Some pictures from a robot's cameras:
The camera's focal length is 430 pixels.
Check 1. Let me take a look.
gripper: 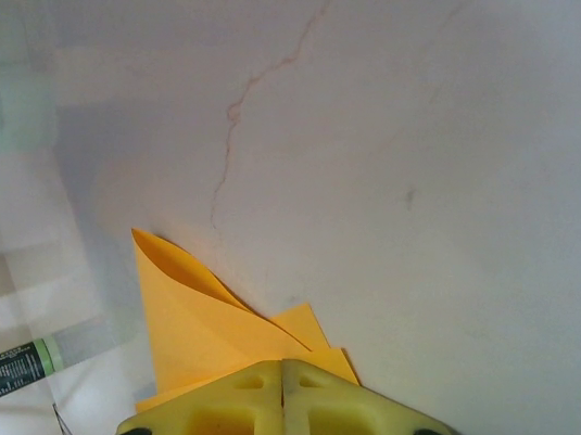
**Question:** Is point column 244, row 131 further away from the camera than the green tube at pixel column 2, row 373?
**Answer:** no

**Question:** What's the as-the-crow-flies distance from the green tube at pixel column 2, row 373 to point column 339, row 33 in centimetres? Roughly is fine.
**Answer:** 58 centimeters

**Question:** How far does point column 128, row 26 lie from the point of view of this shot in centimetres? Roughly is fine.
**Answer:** 11 centimeters

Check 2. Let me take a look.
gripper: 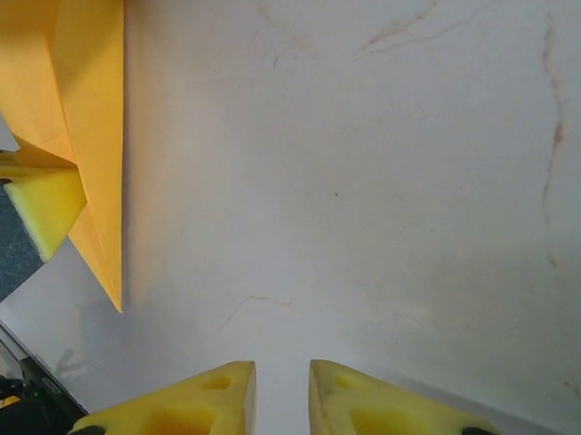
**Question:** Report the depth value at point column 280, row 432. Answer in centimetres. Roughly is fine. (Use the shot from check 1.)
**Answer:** 6 centimeters

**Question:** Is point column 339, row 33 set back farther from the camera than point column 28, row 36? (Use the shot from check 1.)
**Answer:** no

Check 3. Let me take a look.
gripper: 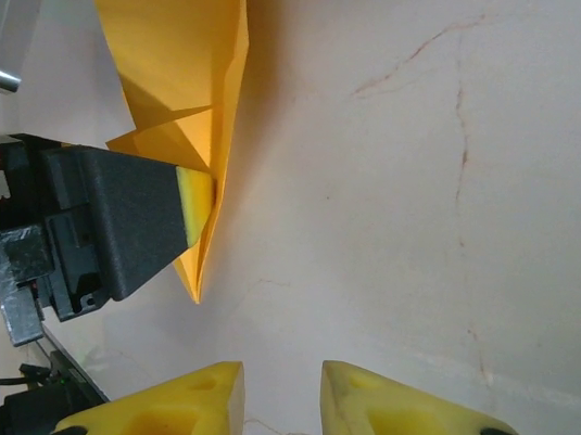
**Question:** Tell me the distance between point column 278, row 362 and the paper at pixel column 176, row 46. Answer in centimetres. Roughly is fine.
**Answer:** 14 centimeters

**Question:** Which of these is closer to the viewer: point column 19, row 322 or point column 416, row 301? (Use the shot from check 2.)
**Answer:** point column 416, row 301

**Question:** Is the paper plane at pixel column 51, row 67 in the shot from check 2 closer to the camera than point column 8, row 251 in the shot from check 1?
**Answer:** yes

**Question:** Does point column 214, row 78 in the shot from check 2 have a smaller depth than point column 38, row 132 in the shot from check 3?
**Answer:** yes

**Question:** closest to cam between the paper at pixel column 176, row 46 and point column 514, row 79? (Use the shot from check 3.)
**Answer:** point column 514, row 79

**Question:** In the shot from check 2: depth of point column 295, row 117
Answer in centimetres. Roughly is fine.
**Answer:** 12 centimeters

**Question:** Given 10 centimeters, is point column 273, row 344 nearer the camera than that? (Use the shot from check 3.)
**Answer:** no

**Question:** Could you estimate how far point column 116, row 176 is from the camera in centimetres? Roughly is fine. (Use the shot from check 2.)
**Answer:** 19 centimeters

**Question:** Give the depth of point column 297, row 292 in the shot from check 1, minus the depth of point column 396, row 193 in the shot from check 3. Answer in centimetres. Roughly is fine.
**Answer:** -5 centimeters

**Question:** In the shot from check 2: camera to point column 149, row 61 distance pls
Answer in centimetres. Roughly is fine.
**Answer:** 17 centimeters

